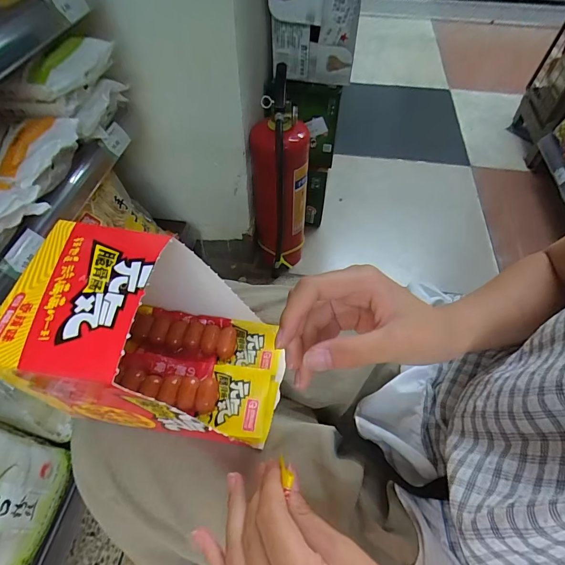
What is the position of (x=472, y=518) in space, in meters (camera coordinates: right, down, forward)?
(0.114, 0.141, 0.211)

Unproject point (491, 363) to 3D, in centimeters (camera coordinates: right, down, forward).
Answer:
(19.8, 7.7, 33.4)

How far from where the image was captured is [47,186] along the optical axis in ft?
1.67

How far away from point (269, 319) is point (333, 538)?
0.22 m

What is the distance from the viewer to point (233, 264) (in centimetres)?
111.3

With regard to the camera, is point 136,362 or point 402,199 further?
point 402,199

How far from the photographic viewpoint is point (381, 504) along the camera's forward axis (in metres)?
0.31

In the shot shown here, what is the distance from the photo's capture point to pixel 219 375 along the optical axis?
31.4cm

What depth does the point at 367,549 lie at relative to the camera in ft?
0.93

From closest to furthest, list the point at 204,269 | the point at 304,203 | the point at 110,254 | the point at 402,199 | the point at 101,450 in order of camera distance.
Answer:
1. the point at 110,254
2. the point at 204,269
3. the point at 101,450
4. the point at 304,203
5. the point at 402,199

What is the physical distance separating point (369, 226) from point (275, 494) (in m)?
1.28

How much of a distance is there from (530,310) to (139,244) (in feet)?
1.07

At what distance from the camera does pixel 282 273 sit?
106.9 centimetres

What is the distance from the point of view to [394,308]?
0.726ft

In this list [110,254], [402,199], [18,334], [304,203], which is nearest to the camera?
[18,334]

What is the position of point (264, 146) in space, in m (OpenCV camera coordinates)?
(-0.041, -0.306, 0.792)

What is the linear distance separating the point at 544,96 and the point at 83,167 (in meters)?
1.48

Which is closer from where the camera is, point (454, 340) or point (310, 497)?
point (454, 340)

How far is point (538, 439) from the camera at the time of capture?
0.23 metres

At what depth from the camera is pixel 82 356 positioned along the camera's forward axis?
0.662ft

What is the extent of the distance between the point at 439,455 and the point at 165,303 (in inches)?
11.42

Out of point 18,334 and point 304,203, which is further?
point 304,203

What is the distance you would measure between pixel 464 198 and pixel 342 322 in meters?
1.34
